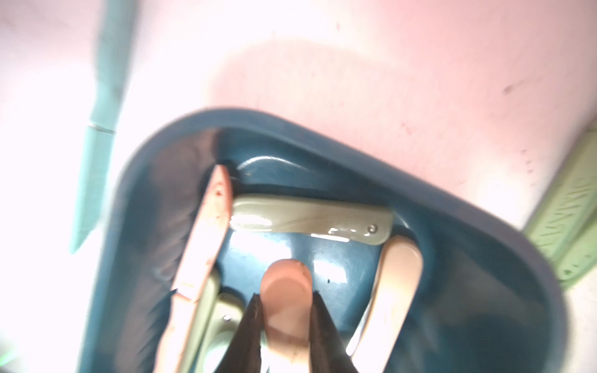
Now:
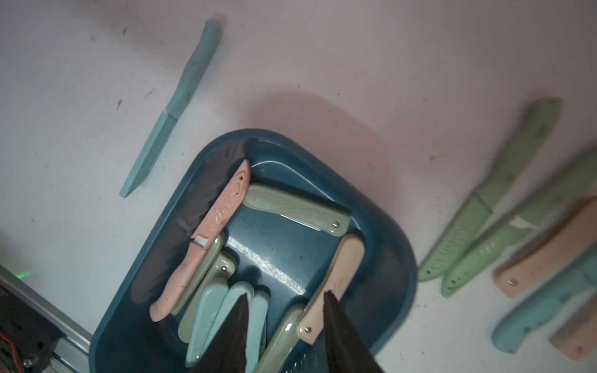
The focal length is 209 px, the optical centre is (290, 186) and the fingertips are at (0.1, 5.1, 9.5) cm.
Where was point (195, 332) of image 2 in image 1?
out of view
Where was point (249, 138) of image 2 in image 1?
[214, 130]
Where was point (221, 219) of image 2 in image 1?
[205, 258]
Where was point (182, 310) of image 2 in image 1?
out of view
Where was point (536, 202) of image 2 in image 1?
out of view
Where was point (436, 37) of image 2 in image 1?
out of view
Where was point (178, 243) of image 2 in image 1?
[158, 300]
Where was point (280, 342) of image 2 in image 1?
out of view
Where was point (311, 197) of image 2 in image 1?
[327, 196]
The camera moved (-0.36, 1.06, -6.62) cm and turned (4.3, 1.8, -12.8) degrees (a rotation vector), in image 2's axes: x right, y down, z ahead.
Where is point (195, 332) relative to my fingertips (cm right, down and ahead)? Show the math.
In image 1: out of view, so can't triangulate
Depth by eye ~ 20.6 cm
Right of the camera ~ -9.3 cm
Down from the camera ~ 13.4 cm
From the fingertips = (right, down, depth) - fingertips = (-9.3, 13.4, 20.6) - (0.1, 5.1, 9.5) = (-9.4, 8.3, 11.1) cm
Between the fingers? no
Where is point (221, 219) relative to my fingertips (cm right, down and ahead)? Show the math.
In image 1: (205, 258)
Lens distortion: small
With the camera's turn undone = (205, 258) rotated by (-4.3, -1.8, 12.8) degrees = (179, 255)
Shift in x = 179 - 221 = -42 px
Pixels from centre = 179 - 290 = -111 px
Depth = (focal length * move right - pixels from centre * move ahead) / shift = (209 * (-0.36) - (-111) * (-6.62)) / (-42) = (-75.24 - 734.82) / (-42) = -810.06 / (-42) = 19.3 cm
Right of the camera ~ -6.4 cm
Down from the camera ~ 2.9 cm
From the fingertips = (right, down, depth) - fingertips = (-6.4, 2.9, 19.3) - (0.1, 5.1, 9.5) = (-6.5, -2.2, 9.8) cm
Between the fingers? no
